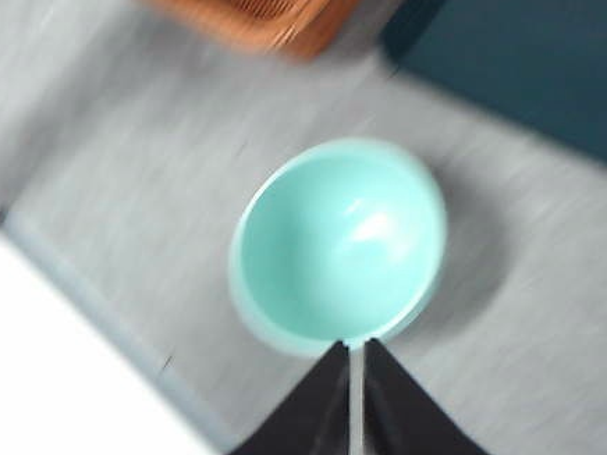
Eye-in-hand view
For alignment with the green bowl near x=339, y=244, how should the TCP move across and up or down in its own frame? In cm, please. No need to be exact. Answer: The sideways and vertical offset from the gripper's axis to the green bowl near x=339, y=244 is 1 cm to the left and 9 cm down.
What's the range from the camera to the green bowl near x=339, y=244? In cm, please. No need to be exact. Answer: The estimated depth of the green bowl near x=339, y=244 from the camera is 38 cm.
